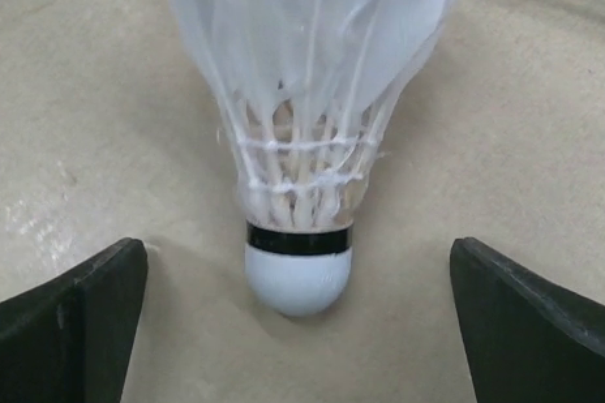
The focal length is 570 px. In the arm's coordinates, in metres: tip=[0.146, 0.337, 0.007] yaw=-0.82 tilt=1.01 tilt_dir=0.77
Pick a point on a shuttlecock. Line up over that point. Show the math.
Shuttlecock: pixel (310, 25)
Where the gripper would land: (297, 249)
Gap right in the image: about 0.004 m
Gap up in the image: about 0.047 m
Image right, in the arm's axes = (cos(yaw), sin(yaw)) = (cos(-0.82), sin(-0.82)) = (0.682, -0.731)
Image up, in the arm's axes = (-sin(yaw), cos(yaw)) = (0.731, 0.682)
Move = gap right * image right + gap up * image up = 0.004 * (0.682, -0.731) + 0.047 * (0.731, 0.682) = (0.037, 0.029) m
Target = tip + move = (0.146, 0.337) + (0.037, 0.029) = (0.183, 0.366) m
Distance to move = sqrt(0.037^2 + 0.029^2) = 0.047 m
Lined up to begin with (within 0.02 m)? 0.047 >= 0.02, so no
